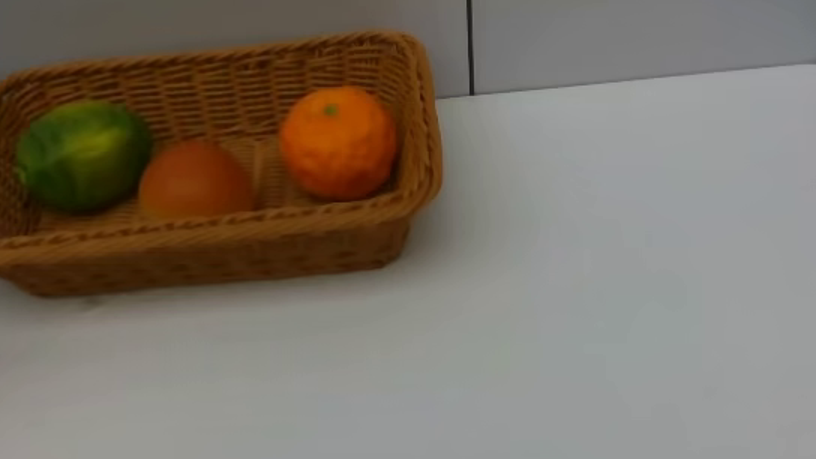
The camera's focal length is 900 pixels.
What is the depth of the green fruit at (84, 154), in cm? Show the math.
Real span ≈ 7.1 cm
Edge pixels: (84, 101), (84, 212)
Span in the image = 212 - 101 = 111 px
Distance from the camera = focal length × real span / span in the image = 900 × 7.1 / 111 = 57.6 cm
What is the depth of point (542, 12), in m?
0.660
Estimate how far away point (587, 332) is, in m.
0.521
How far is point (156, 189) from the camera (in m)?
0.552
